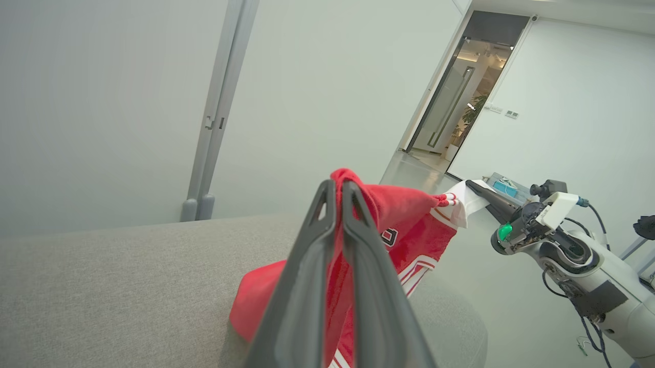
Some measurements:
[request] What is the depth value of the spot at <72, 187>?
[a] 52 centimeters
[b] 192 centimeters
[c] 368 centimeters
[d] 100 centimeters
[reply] [a] 52 centimeters
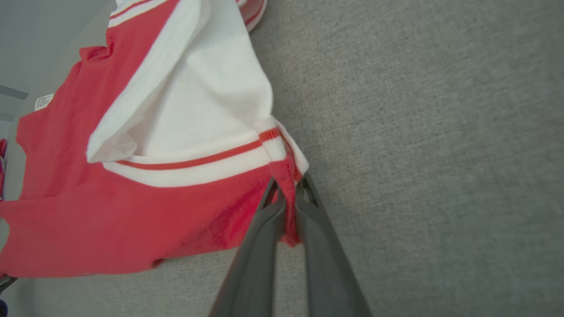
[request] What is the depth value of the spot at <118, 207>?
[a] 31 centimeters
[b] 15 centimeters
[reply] [b] 15 centimeters
